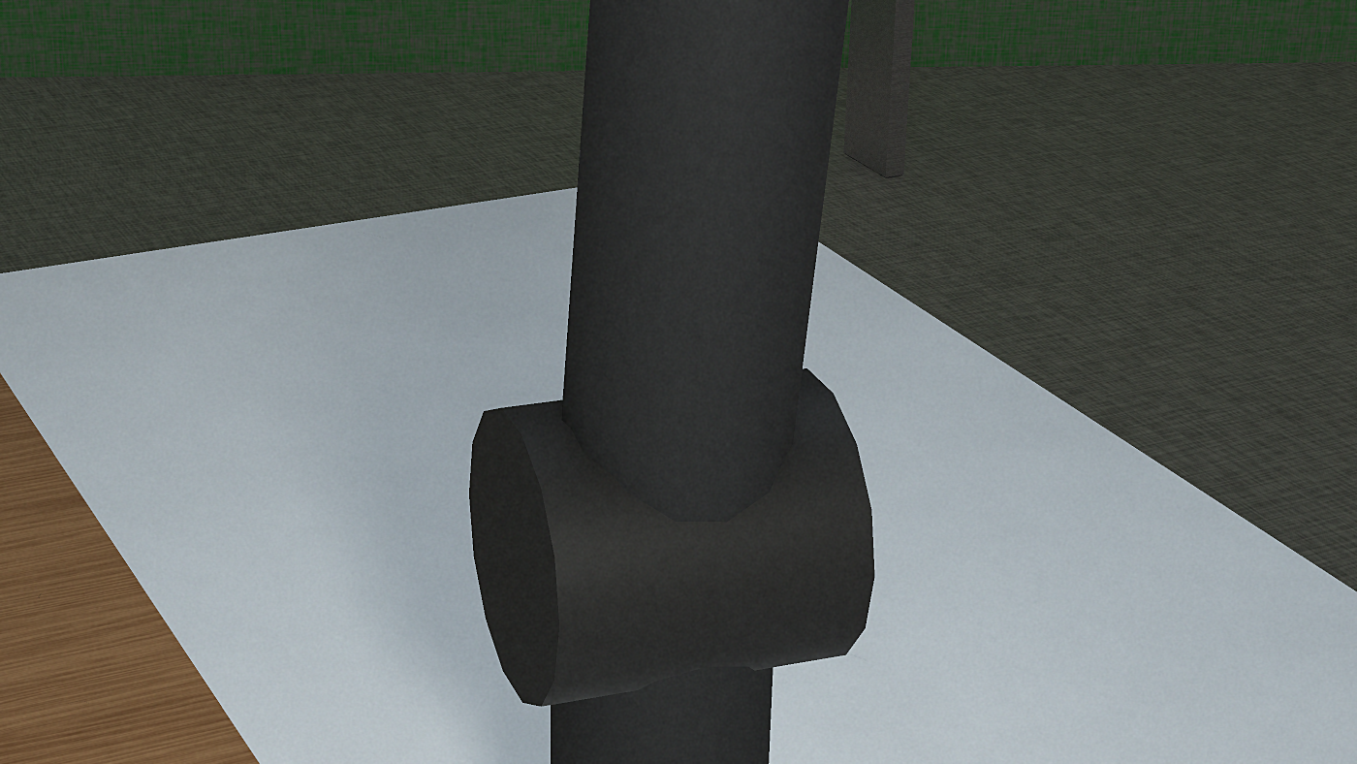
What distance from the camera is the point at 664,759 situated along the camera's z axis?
1.880 ft

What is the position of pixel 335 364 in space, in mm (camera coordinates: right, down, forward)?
(-125, -7, 969)

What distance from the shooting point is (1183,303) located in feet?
11.457

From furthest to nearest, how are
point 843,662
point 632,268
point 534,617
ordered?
point 843,662 > point 534,617 > point 632,268

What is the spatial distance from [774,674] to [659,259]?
0.922 feet

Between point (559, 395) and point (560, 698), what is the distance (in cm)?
39.6

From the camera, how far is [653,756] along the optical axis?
0.572 meters

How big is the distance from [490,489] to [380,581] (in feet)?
0.818

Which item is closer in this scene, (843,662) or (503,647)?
(503,647)

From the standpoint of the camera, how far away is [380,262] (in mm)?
1064

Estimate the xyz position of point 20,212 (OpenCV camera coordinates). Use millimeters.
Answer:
(-918, -236, 3699)

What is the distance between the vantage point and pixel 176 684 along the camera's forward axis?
757 millimetres

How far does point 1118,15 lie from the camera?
4439 mm

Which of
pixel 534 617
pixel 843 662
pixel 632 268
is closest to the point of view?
pixel 632 268

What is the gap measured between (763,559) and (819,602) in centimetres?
1.8

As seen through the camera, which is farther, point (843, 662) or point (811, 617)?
point (843, 662)

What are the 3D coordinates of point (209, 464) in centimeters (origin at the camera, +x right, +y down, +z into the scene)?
(-15.7, 2.8, 89.0)

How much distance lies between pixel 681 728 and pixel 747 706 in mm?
16

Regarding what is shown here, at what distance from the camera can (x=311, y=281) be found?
1.043 meters

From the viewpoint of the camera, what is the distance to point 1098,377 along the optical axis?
3.263 meters

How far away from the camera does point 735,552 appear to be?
550mm

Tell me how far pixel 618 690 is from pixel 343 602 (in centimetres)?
25.7

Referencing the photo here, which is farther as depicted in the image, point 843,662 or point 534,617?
point 843,662
